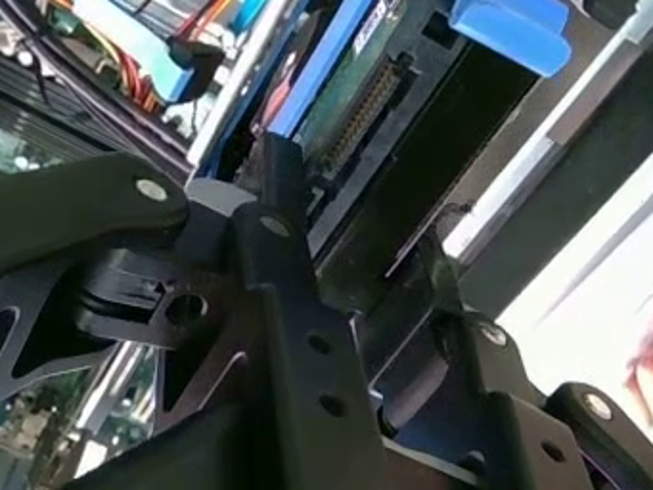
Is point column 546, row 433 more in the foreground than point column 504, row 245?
yes
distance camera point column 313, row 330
9.3 cm
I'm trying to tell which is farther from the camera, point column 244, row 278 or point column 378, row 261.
point column 378, row 261
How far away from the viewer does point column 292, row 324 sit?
9.2 cm
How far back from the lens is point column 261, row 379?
8.5 cm
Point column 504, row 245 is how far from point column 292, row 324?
14.0 cm
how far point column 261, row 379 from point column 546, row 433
3.8 cm
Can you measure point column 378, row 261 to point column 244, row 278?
4.7 cm
